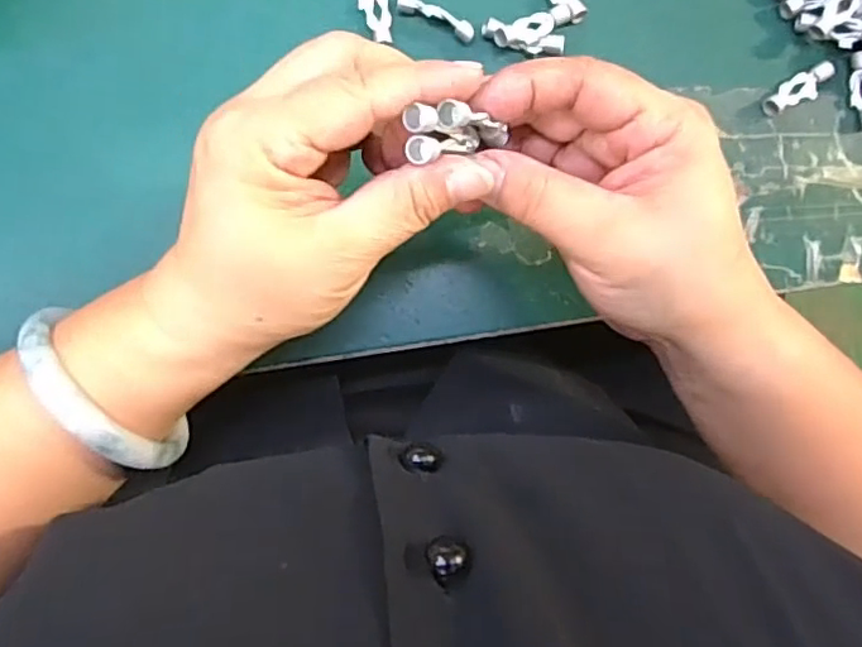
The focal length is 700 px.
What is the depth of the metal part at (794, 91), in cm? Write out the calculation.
Endpoints: (763, 106), (835, 73)
Real size ~ 3.7 cm
Apparent size = sqrt((835 - 763)**2 + (106 - 73)**2) = 79 px
Depth = focal length * real size / apparent size = 700 * 3.7 / 79 = 32.8 cm
